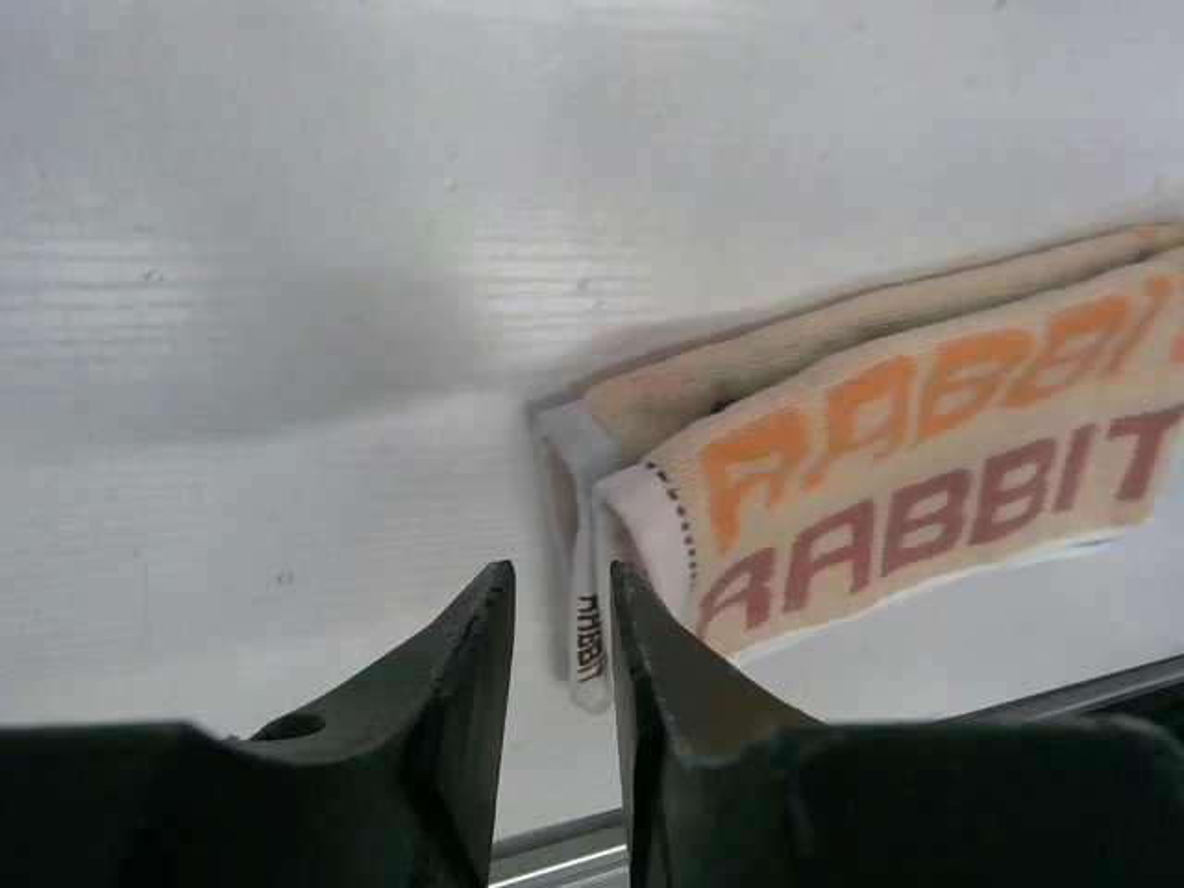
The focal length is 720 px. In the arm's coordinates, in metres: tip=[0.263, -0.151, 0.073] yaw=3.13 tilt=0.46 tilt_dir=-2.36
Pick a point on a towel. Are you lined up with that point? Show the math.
Towel: pixel (594, 435)
Spot straight below the gripper: (498, 433)
Gap right in the picture ≈ 0.021 m
Gap up in the picture ≈ 0.005 m
Picture right, in the arm's axes = (cos(yaw), sin(yaw)) = (cos(3.13), sin(3.13)) = (-1.000, 0.012)
Picture up, in the arm's axes = (-sin(yaw), cos(yaw)) = (-0.012, -1.000)
Move = gap right · picture right + gap up · picture up = 0.021 · (-1.000, 0.012) + 0.005 · (-0.012, -1.000) = (-0.021, -0.005) m
Target = tip + move = (0.263, -0.151) + (-0.021, -0.005) = (0.242, -0.156) m
Distance to move = √((-0.021)² + (-0.005)²) = 0.022 m
Lined up (within 0.02 m)? 0.022 ≥ 0.02, so no
